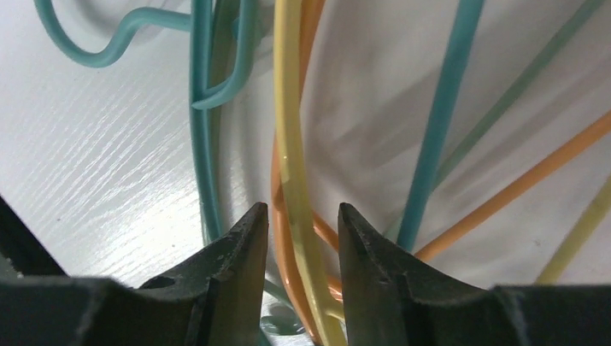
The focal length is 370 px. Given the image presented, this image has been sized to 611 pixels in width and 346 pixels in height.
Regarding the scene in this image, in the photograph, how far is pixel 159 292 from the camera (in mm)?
65

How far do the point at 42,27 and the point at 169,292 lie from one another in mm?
188

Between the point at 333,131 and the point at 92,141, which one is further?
the point at 92,141

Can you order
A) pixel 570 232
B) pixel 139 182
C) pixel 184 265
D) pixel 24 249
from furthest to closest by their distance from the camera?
pixel 24 249
pixel 139 182
pixel 570 232
pixel 184 265

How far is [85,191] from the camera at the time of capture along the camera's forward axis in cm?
21.6

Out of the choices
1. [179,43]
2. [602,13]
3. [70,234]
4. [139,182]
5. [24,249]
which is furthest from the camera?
[24,249]

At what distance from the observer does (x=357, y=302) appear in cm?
9.7

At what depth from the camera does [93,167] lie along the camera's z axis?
0.679 feet

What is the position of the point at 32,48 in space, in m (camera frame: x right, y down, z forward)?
(-0.143, -0.065, 0.191)

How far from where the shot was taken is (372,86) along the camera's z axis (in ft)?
0.470

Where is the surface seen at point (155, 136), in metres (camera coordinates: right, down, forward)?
(-0.075, -0.019, 0.185)

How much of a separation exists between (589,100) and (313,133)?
9.9cm

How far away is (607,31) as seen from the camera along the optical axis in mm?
114

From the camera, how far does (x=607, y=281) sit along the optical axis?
141 mm

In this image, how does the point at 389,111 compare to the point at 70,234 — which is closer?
the point at 389,111

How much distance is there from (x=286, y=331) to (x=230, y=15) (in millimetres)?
158

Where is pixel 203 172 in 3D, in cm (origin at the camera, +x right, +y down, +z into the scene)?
(-4.6, 0.0, 16.8)

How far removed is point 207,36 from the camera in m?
0.139

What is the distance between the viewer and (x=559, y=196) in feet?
0.445

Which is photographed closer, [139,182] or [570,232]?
[570,232]

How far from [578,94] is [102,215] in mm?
239

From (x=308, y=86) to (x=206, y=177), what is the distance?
0.205ft

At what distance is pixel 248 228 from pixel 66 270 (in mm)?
206
